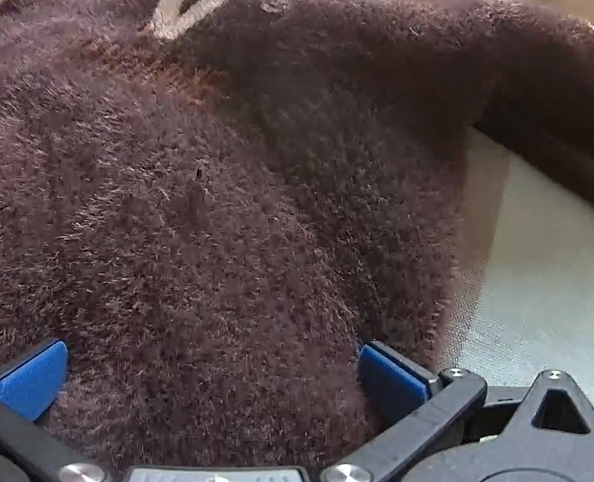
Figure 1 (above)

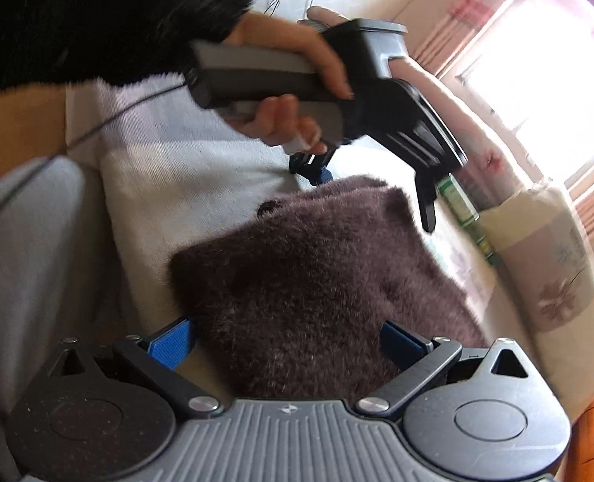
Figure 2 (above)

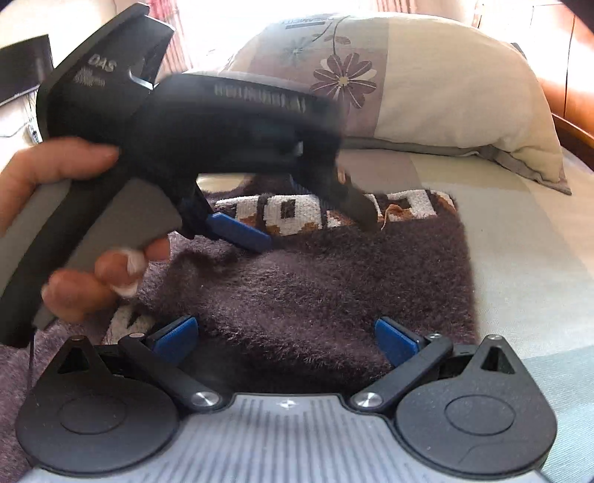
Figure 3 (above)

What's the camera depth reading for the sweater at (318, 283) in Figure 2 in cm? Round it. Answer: 19cm.
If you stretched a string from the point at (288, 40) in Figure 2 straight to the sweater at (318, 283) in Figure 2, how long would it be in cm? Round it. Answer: 17cm.
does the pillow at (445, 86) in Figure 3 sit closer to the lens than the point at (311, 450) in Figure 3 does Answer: No.
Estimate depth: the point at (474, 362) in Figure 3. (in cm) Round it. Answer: 6cm.
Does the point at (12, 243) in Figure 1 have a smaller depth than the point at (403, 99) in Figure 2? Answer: Yes.
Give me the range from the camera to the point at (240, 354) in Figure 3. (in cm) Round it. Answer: 13cm.
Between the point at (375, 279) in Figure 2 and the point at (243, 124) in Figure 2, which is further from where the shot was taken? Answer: The point at (375, 279) in Figure 2.
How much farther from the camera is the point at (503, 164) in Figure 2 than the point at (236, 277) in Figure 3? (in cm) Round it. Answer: 50cm.
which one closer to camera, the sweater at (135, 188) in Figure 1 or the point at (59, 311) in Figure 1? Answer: The point at (59, 311) in Figure 1.
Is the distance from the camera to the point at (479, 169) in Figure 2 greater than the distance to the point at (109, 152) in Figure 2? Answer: Yes.
